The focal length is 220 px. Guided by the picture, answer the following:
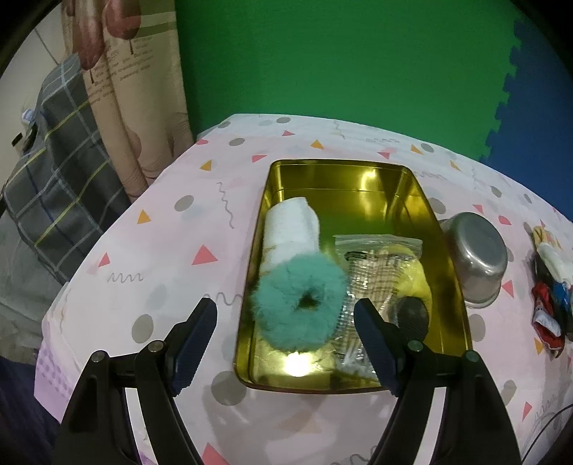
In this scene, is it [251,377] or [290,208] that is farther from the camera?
[290,208]

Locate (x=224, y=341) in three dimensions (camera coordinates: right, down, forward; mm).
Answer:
(-54, 88, 177)

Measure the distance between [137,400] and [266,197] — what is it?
24.9 centimetres

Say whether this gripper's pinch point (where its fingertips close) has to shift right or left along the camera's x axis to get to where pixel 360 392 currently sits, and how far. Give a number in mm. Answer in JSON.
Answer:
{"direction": "right", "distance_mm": 47}

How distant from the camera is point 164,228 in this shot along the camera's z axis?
0.264 m

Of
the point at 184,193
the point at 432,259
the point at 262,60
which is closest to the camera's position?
the point at 432,259

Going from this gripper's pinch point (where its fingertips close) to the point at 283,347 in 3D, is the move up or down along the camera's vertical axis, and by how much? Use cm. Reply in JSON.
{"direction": "down", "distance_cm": 4.3}

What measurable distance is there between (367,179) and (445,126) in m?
0.293

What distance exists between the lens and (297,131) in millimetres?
395

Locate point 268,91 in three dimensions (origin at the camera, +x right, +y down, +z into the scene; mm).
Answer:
(-41, -355, 431)

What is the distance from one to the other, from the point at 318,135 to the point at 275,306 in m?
0.344

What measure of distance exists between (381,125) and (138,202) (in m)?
0.495

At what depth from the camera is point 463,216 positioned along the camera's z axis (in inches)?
7.63

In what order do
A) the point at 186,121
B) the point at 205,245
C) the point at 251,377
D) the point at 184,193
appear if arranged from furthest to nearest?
the point at 186,121
the point at 184,193
the point at 205,245
the point at 251,377

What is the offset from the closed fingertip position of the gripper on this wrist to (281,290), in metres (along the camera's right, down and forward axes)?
(-0.003, 0.000, 0.028)

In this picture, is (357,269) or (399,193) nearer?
(357,269)

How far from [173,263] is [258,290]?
0.128m

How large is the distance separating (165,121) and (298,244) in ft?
1.478

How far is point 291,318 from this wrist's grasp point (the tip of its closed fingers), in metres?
0.032

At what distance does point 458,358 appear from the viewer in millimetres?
60

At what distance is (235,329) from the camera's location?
0.183 m

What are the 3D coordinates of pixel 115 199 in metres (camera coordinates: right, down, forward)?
(-0.554, -0.140, 0.556)

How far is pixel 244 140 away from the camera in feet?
1.274

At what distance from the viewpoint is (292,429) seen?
0.128 metres

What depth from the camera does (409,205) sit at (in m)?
0.238

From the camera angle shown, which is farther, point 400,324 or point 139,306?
point 139,306

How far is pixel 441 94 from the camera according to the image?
0.281 m
